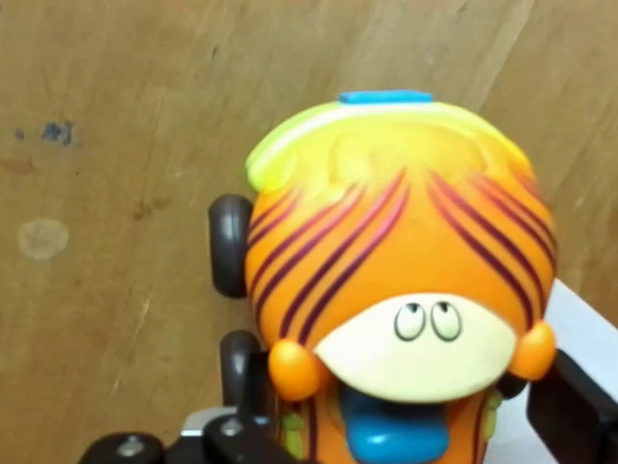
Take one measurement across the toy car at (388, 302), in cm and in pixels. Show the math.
Physical span ≈ 6.9 cm
Edge pixels: (250, 302), (546, 302)
Apparent span = 546 - 250 = 296 px
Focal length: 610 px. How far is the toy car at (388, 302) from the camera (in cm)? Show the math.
Depth = focal length · physical span / apparent span = 610 · 6.9 / 296 = 14.2 cm
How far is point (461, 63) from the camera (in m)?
0.197
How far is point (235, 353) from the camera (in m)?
0.170
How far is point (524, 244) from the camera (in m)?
0.136
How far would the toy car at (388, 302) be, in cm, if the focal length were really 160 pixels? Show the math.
Depth = focal length · physical span / apparent span = 160 · 6.9 / 296 = 3.7 cm
